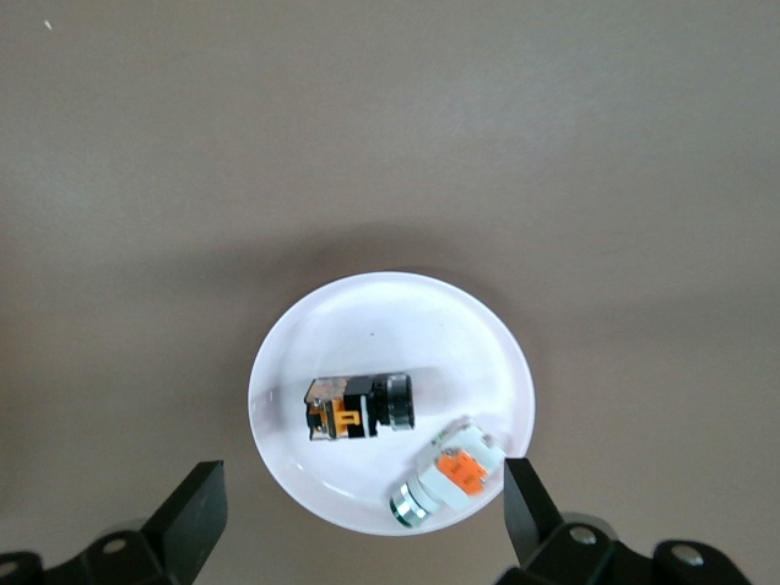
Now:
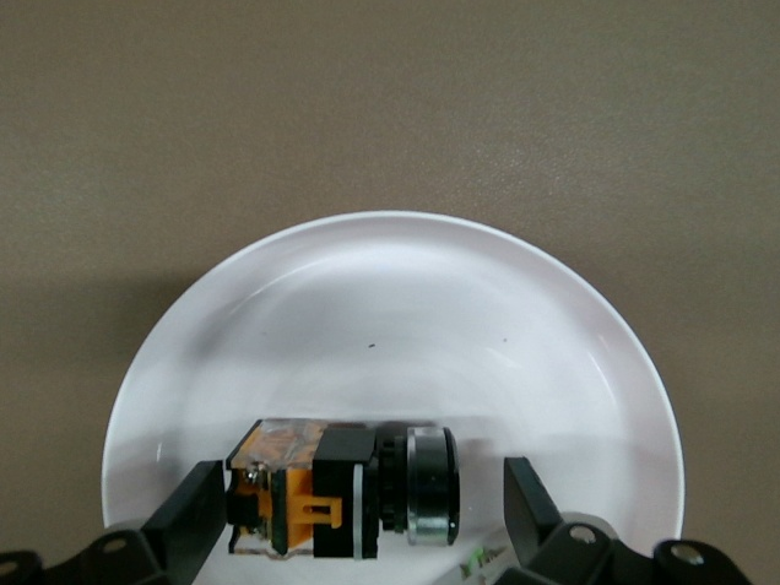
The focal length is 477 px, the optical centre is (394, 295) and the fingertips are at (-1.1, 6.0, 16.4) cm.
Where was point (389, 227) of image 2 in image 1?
[374, 277]
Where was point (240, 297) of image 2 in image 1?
[302, 318]
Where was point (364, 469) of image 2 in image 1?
[366, 397]
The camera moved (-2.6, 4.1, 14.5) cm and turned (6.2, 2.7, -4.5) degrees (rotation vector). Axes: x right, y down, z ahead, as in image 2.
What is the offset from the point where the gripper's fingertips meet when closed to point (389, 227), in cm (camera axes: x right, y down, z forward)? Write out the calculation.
In image 1: (374, 277)
Lens distortion: small
Corrected for the turn = (374, 277) rotated by (-6.2, -2.7, 4.5) degrees = (351, 326)
Shift in y = 326 - 227 = 99 px
Pixels from centre = 326 - 295 = 31 px
Depth = (focal length * move down - pixels from centre * move ahead) / shift = (477 * 4.1 - 31 * 14.5) / 99 = (1955.7 - 449.5) / 99 = 1506.2 / 99 = 15.2 cm
Right of the camera = (x - centre x) * depth / focal length = (389 - 394) * 15.2 / 477 = -0.2 cm
Down from the camera = (y - centre y) * depth / focal length = (227 - 295) * 15.2 / 477 = -2.2 cm
Offset = (right, down, depth) - fingertips = (-0.2, -2.2, 15.2) - (-1.1, 6.0, 16.4) = (0.9, -8.2, -1.2) cm
Between the fingers? no
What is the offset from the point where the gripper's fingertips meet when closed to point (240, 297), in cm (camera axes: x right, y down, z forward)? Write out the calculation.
In image 1: (302, 318)
Lens distortion: small
Corrected for the turn = (302, 318) rotated by (-6.2, -2.7, 4.5) degrees = (274, 362)
Shift in y = 362 - 297 = 65 px
Pixels from centre = 362 - 295 = 67 px
Depth = (focal length * move down - pixels from centre * move ahead) / shift = (477 * 4.1 - 67 * 14.5) / 65 = (1955.7 - 971.5) / 65 = 984.2 / 65 = 15.1 cm
Right of the camera = (x - centre x) * depth / focal length = (240 - 394) * 15.1 / 477 = -4.9 cm
Down from the camera = (y - centre y) * depth / focal length = (297 - 295) * 15.1 / 477 = 0.1 cm
Offset = (right, down, depth) - fingertips = (-4.9, 0.1, 15.1) - (-1.1, 6.0, 16.4) = (-3.8, -5.9, -1.3) cm
Between the fingers? no
